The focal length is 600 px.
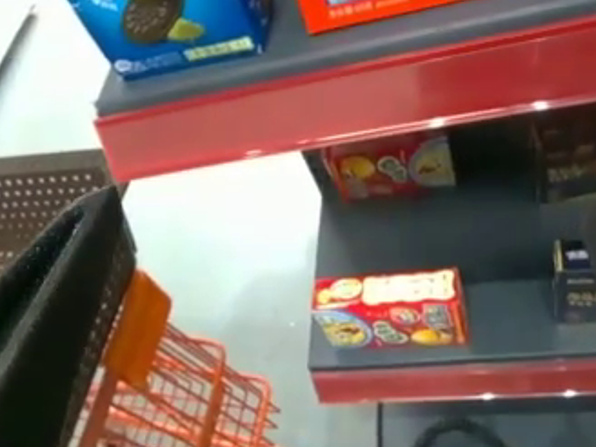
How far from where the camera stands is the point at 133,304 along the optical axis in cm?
52.0

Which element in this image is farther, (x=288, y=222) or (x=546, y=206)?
(x=288, y=222)

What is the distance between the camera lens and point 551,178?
716mm

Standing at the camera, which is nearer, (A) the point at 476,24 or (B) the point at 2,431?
(B) the point at 2,431

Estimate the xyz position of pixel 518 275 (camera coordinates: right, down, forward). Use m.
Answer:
(0.270, 0.064, 0.723)

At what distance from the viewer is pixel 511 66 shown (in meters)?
0.292

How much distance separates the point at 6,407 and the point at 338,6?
0.920ft

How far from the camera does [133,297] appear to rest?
0.516 m

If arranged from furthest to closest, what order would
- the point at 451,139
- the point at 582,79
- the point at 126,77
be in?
the point at 451,139 → the point at 126,77 → the point at 582,79

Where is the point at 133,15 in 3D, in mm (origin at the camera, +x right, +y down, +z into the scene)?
(-88, -112, 328)

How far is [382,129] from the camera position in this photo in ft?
1.059

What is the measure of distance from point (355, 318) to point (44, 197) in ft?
1.178

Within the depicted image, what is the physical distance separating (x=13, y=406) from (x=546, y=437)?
1.159 meters

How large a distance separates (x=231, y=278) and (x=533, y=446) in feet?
2.609

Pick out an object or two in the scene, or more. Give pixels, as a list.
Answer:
- orange shopping cart (151, 329)

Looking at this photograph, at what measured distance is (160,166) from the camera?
37.2 cm

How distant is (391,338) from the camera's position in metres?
0.719

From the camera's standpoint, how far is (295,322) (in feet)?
4.738
